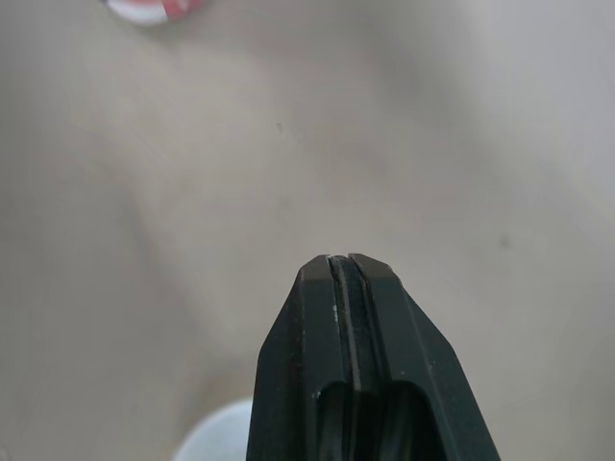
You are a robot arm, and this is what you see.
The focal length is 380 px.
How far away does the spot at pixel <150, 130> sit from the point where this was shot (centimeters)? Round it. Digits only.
17
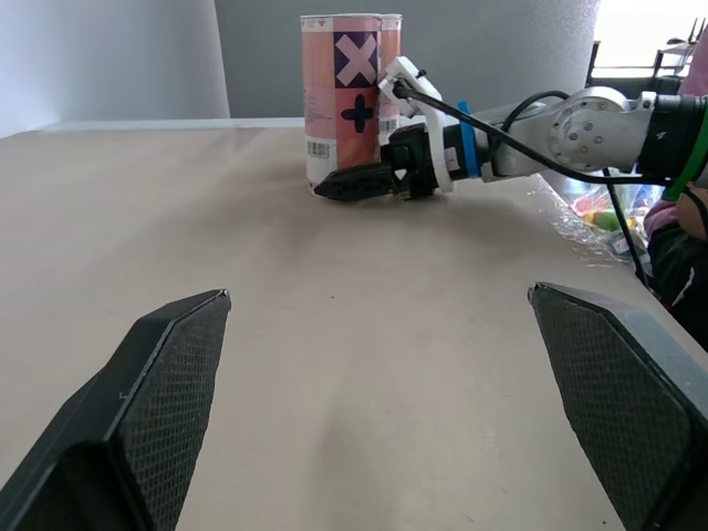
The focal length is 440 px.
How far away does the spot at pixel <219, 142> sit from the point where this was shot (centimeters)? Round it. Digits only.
69
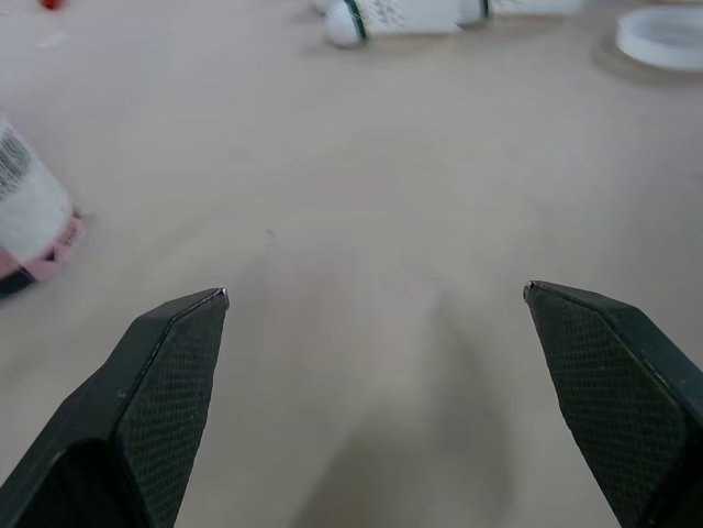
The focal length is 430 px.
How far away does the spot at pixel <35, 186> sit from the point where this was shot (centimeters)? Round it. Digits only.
19
